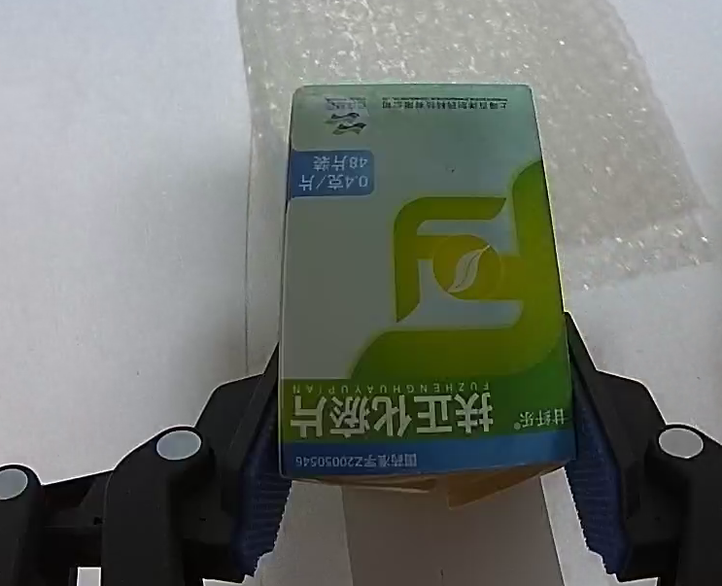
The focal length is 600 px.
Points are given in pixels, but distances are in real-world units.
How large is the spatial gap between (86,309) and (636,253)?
21.6 centimetres

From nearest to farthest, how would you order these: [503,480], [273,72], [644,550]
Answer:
[644,550], [503,480], [273,72]

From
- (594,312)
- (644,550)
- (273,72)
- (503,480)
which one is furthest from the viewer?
(273,72)

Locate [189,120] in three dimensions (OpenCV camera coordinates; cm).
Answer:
(-7.5, -7.1, 24.1)

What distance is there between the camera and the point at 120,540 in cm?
6.5

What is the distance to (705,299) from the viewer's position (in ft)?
0.70

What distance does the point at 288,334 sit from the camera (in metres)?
0.10

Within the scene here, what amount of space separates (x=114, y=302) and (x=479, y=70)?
0.593 ft

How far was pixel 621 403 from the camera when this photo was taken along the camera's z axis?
0.09 m

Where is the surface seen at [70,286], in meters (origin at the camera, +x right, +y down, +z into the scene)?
(-0.116, 0.001, 0.219)

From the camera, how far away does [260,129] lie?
23.9 cm

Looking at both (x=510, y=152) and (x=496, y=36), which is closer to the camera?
(x=510, y=152)

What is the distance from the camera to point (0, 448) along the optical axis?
0.20 m

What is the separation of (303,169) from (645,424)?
0.07 metres

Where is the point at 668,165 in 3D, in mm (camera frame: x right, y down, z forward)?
(132, -52, 230)

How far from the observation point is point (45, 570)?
0.221 ft

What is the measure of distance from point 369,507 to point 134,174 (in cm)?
17.2

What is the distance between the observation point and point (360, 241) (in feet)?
0.33

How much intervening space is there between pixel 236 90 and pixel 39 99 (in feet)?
0.34

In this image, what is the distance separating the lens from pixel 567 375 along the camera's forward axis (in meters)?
0.09

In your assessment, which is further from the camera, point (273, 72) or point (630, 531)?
point (273, 72)

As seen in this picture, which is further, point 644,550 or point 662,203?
point 662,203

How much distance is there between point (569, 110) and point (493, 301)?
17.6cm
